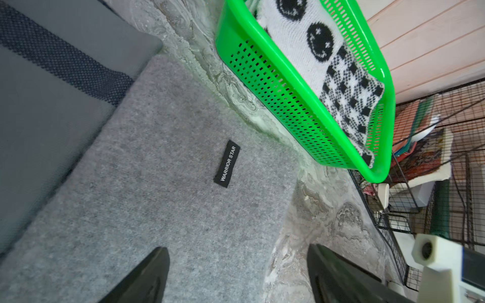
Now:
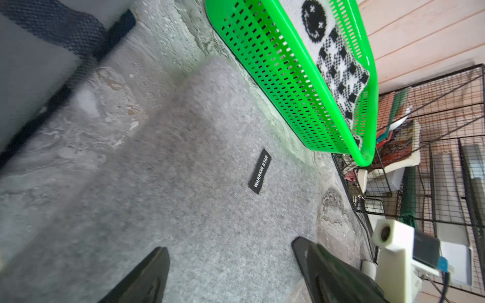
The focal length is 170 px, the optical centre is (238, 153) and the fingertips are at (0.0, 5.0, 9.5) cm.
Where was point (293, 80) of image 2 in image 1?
[296, 104]
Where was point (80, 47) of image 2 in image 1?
[116, 99]
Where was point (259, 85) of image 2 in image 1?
[266, 106]
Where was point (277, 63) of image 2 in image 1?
[280, 89]
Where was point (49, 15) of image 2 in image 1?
[96, 77]
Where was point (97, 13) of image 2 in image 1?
[128, 71]
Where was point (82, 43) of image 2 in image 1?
[117, 96]
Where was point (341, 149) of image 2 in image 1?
[349, 165]
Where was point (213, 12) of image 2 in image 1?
[222, 49]
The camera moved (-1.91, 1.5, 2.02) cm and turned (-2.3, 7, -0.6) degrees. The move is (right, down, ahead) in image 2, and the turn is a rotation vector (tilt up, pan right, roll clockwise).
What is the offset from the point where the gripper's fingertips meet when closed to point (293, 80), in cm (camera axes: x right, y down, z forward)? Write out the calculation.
Same point in image 1: (296, 104)
Lens distortion: small, but non-square pixels can throw off triangulation
Estimated depth: about 21.4 cm
Right of the camera: about 6.9 cm
Down from the camera: about -8.7 cm
From the fingertips = (right, down, depth) - fingertips = (6.9, -8.7, 21.4) - (0.0, 5.0, 9.5) = (6.9, -13.7, 11.9) cm
Between the fingers? no
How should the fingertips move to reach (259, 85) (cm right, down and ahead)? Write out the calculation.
Same point in image 1: (266, 106)
Lens distortion: small
With the camera's turn undone = (266, 106) rotated by (2.3, -7, 0.6) degrees = (246, 99)
Disparity in y = 99 - 85 = 14 px
Pixels from centre = 99 - 153 = -54 px
Depth = (focal length * move down - pixels from centre * move ahead) / disparity = (170 * 1.5 - (-54) * 2.02) / 14 = (255 - (-109.08)) / 14 = 364.08 / 14 = 26.0 cm
Right of the camera: about 3.2 cm
Down from the camera: about -9.9 cm
From the fingertips = (right, down, depth) - fingertips = (3.2, -9.9, 26.0) - (0.0, 5.0, 9.5) = (3.2, -14.9, 16.5) cm
Between the fingers? no
